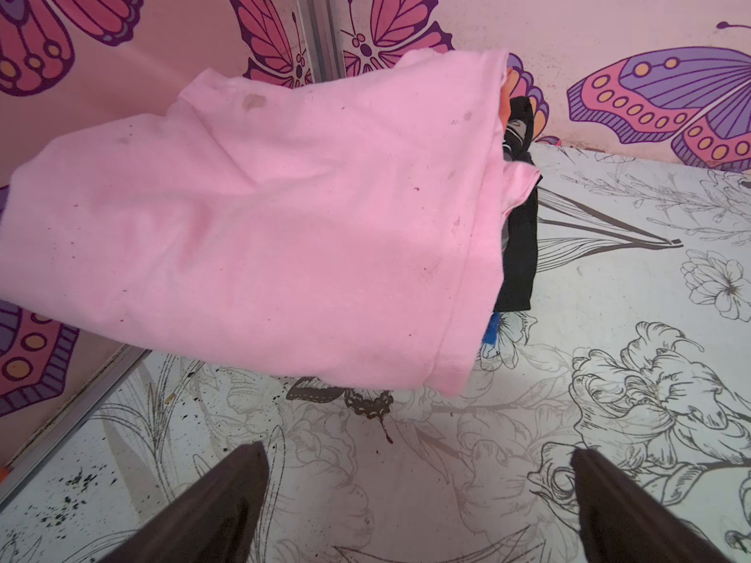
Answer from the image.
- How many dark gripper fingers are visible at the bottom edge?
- Two
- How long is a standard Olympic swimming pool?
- 50 metres
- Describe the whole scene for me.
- A piece of pink cloth lies on a white surface printed with line-drawn flowers, partly covering some black material and other items. Pink panels with purple and pink butterflies stand behind and to the left. Two dark, blurry gripper fingers show at the bottom edge.
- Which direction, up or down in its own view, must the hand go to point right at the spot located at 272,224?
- Up.
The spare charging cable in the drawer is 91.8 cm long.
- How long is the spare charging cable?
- The spare charging cable is 91.8 cm long.
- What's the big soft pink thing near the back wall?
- A piece of pink fabric
